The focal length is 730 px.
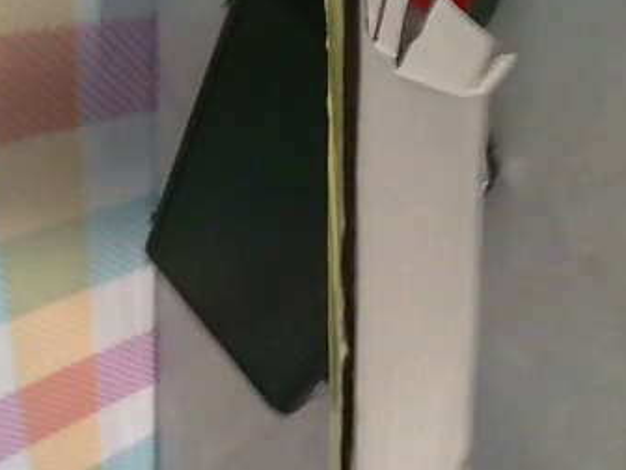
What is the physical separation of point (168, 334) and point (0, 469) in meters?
0.223

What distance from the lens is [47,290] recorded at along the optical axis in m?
0.700

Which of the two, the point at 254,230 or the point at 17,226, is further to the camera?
the point at 17,226

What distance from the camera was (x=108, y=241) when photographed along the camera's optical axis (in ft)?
2.401

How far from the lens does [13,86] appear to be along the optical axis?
58.9 centimetres

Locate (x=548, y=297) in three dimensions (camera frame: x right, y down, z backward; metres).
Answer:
(0.154, 0.041, -0.471)

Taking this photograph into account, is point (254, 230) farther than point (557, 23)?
Yes

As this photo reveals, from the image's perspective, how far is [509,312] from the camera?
1.625 ft

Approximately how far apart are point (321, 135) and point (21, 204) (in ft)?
1.003

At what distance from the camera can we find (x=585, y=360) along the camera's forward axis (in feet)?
1.529

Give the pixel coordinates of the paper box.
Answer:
(412, 271)

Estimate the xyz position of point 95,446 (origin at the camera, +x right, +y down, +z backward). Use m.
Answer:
(-0.258, 0.252, -0.856)

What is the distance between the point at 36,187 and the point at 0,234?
0.050 metres

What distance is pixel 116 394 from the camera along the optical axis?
84.0cm

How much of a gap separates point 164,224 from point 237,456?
31.2 centimetres

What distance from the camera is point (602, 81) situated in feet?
1.340

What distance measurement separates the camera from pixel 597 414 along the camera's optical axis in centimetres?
47.2

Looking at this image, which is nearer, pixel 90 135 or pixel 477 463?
pixel 477 463
